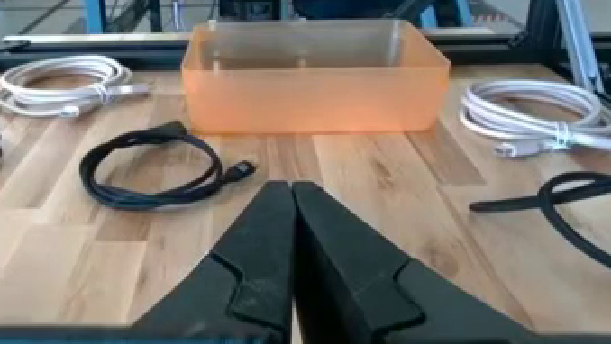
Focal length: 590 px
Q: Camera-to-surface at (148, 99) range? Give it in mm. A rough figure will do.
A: 643 millimeters.
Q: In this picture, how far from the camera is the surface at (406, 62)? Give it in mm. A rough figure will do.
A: 665 millimeters.
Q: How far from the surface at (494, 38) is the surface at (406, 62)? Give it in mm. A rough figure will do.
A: 228 millimeters.
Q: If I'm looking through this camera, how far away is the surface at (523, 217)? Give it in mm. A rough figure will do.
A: 449 millimeters.
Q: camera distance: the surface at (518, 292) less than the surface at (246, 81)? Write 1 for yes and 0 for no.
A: 1
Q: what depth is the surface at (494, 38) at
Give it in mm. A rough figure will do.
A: 827 millimeters.
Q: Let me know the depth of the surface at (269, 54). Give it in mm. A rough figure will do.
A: 683 millimeters.
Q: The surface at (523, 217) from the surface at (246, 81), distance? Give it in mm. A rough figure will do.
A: 249 millimeters.
